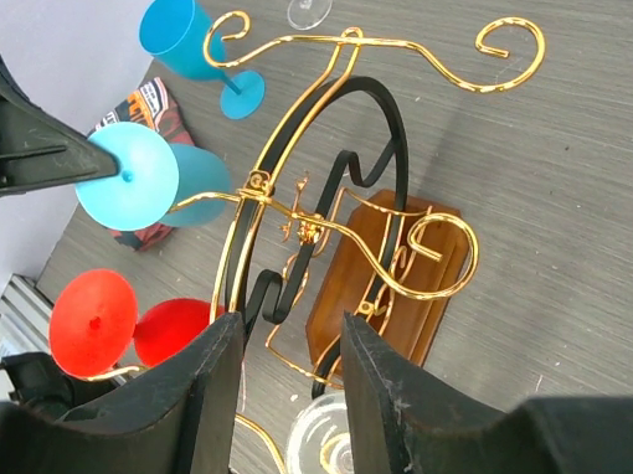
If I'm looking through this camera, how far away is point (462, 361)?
48.5 centimeters

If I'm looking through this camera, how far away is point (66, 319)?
33.6 centimeters

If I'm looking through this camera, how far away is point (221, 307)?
30.6 centimeters

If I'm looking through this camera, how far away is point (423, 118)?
57.5 centimeters

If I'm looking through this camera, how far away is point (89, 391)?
62.3 centimeters

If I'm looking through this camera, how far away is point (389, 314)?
51.3 centimeters

